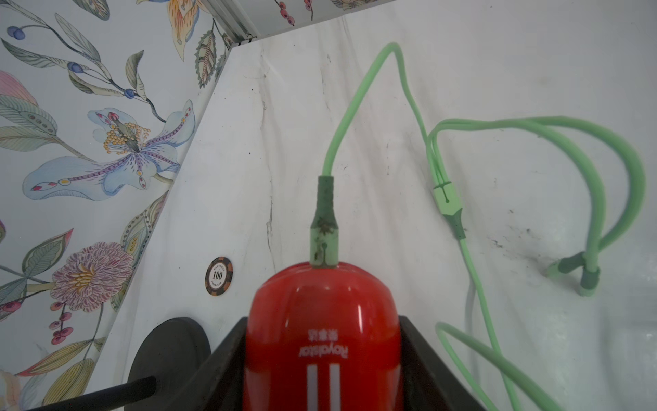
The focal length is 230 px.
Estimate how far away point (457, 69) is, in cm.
22.1
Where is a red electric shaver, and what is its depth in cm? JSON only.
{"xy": [321, 313], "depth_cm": 6.7}
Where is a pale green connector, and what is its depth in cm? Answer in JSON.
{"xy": [323, 234], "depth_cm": 7.9}
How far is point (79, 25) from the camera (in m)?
0.293
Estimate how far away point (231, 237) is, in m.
0.276
